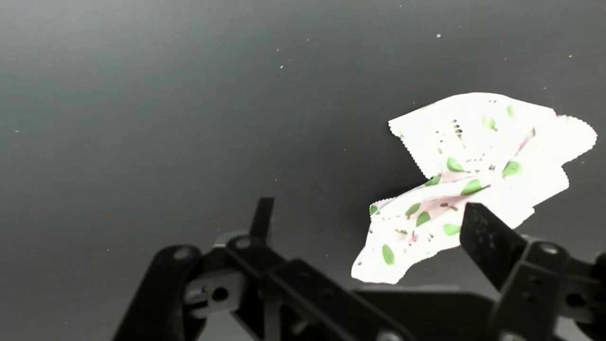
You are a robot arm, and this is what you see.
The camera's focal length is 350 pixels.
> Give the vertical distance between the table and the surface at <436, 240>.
4.5cm
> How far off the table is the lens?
28.7cm
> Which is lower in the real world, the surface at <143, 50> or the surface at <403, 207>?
the surface at <143, 50>
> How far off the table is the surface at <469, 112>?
2.0cm
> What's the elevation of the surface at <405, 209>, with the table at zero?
2.7cm
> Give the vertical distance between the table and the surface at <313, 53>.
0.0cm
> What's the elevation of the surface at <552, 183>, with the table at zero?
3.6cm
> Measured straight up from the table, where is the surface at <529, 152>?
3.8cm
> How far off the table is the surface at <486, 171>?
4.0cm
